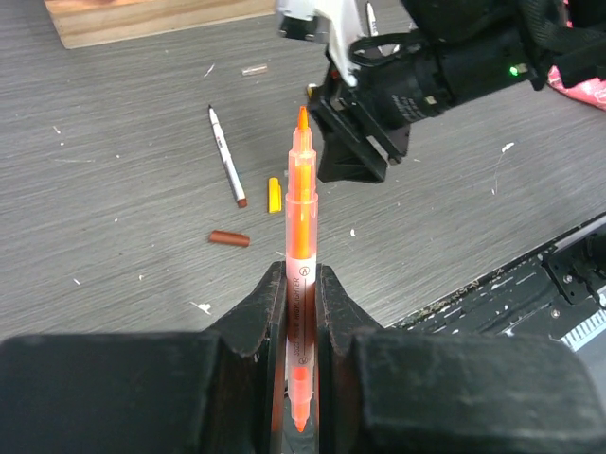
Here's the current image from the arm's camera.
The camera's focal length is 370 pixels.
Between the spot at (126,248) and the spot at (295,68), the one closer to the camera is the spot at (126,248).
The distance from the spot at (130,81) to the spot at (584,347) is 0.664 m.
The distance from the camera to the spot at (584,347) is 0.485 m.
